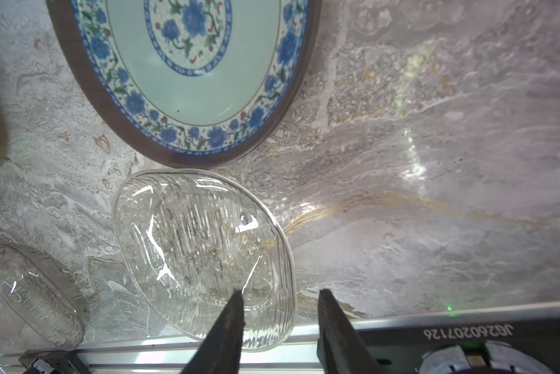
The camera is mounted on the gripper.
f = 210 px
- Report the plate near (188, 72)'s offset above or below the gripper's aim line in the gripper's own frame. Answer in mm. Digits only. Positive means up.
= 87
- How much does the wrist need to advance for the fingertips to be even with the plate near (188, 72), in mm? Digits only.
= 75
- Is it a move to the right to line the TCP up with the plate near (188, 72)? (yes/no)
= No
